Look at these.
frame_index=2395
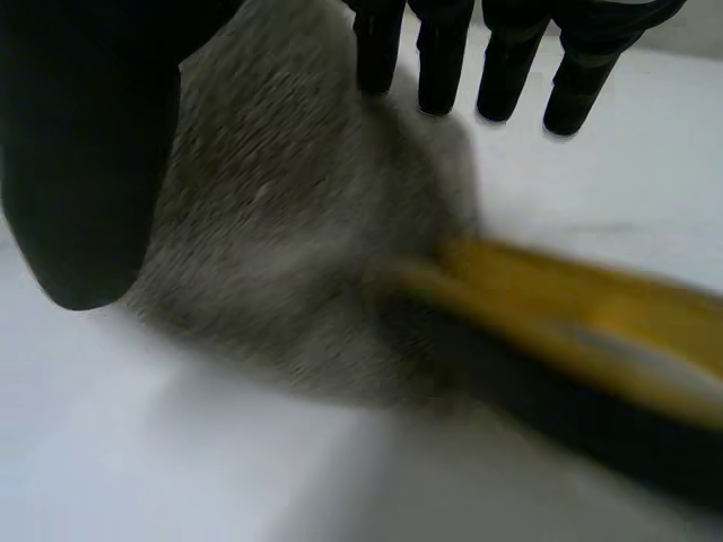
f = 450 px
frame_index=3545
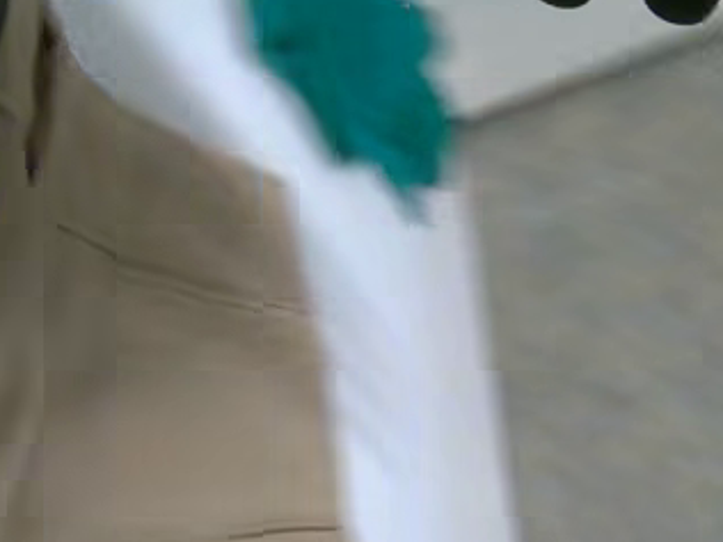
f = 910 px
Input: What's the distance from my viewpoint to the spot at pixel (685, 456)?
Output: About 67.6 cm.
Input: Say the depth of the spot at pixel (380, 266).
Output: About 58.8 cm.
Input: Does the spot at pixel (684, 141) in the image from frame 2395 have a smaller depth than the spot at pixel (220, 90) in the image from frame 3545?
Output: Yep.
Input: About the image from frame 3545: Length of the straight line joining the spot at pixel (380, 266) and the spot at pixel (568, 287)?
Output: About 28.1 cm.
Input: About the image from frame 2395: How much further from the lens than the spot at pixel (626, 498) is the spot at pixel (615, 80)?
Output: About 31.6 cm.
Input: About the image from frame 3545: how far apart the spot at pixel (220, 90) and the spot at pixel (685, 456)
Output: About 45.4 cm.
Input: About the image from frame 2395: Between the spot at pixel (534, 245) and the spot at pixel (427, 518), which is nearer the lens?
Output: The spot at pixel (427, 518).
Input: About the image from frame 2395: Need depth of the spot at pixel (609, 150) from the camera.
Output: About 29.8 cm.
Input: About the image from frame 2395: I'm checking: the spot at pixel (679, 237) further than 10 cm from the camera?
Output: Yep.
